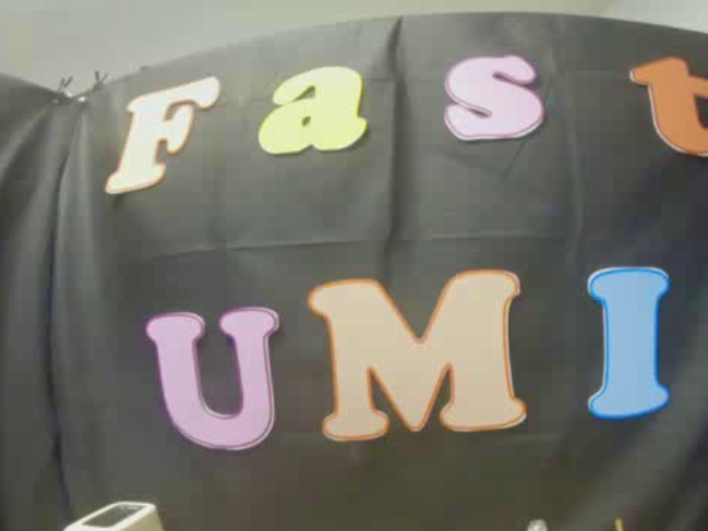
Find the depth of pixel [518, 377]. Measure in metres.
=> 0.807 m
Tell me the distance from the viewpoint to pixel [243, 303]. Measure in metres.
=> 0.924 m
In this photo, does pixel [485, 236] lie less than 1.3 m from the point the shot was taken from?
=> yep
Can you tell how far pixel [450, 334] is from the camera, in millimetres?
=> 846 mm
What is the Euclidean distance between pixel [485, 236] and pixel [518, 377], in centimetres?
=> 30.6 cm
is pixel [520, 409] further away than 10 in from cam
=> yep
